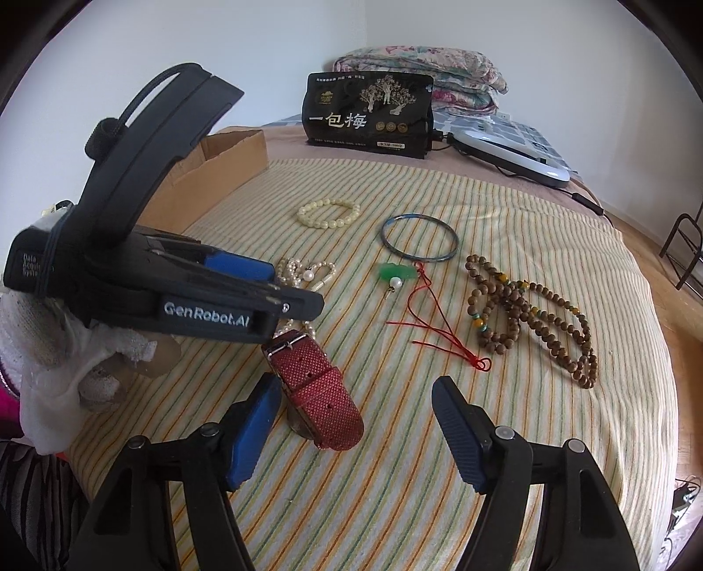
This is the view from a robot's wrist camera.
What depth does the camera see the red watch strap near <321, 395> at? Round it.
Answer: 9 centimetres
From the camera, how far is pixel <272, 333>? Round it.
Answer: 11 centimetres
Looking at this photo, would you say the pearls near <303, 272> is nearer to the camera than pixel <483, 401>?
Answer: nope
How far off is pixel <484, 371> from whoever took this picture? Round it.
Answer: 15 centimetres
How far away does pixel <275, 406> sit from the point where this was shot? Round it.
Answer: 10 centimetres
Given pixel <377, 399> and pixel <487, 310>, return the one closer to the camera.
Answer: pixel <377, 399>
Measure the pearls near <303, 272> to the red watch strap near <321, 395>, straight line. Round it.
Answer: 13 centimetres
How far away does pixel <403, 149> sit from the point where this was shot? Round it.
Answer: 39 centimetres
